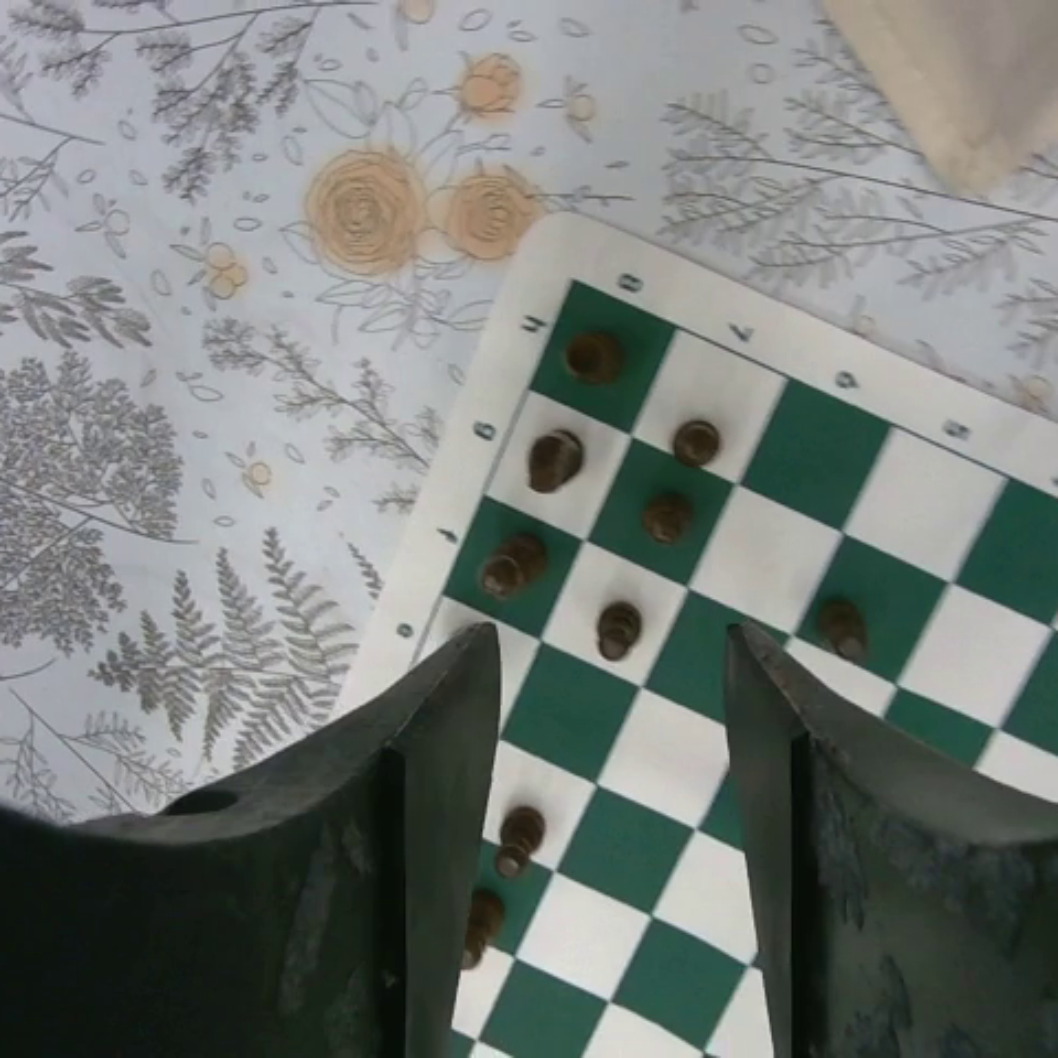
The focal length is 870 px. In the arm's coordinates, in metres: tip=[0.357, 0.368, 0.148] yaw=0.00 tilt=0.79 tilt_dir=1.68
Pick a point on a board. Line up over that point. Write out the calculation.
Board: at (1039, 583)
Spot straight below the gripper: (658, 563)
Offset right in the picture: about 0.121 m
Offset up in the picture: about -0.007 m
Picture right, in the arm's axes = (cos(yaw), sin(yaw)) = (cos(0.00), sin(0.00)) = (1.000, 0.000)
Picture up, in the arm's axes = (-sin(yaw), cos(yaw)) = (0.000, 1.000)
Move = offset right * picture right + offset up * picture up = 0.121 * (1.000, 0.000) + (-0.007) * (0.000, 1.000) = (0.121, -0.007) m
New position = tip + move = (0.357, 0.368) + (0.121, -0.007) = (0.478, 0.361) m
Distance to move = sqrt(0.121^2 + (-0.007)^2) = 0.121 m
Already lined up (within 0.02 m)? 0.121 >= 0.02, so no
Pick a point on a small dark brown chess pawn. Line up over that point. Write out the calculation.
Small dark brown chess pawn: at (521, 836)
Spot straight below the gripper: (658, 563)
Offset right in the picture: about -0.046 m
Offset up in the picture: about -0.091 m
Picture right, in the arm's axes = (cos(yaw), sin(yaw)) = (cos(0.00), sin(0.00)) = (1.000, 0.000)
Picture up, in the arm's axes = (-sin(yaw), cos(yaw)) = (0.000, 1.000)
Move = offset right * picture right + offset up * picture up = -0.046 * (1.000, 0.000) + (-0.091) * (0.000, 1.000) = (-0.046, -0.091) m
New position = tip + move = (0.357, 0.368) + (-0.046, -0.091) = (0.311, 0.277) m
Distance to move = sqrt((-0.046)^2 + (-0.091)^2) = 0.102 m
Already lined up (within 0.02 m)? 0.102 >= 0.02, so no
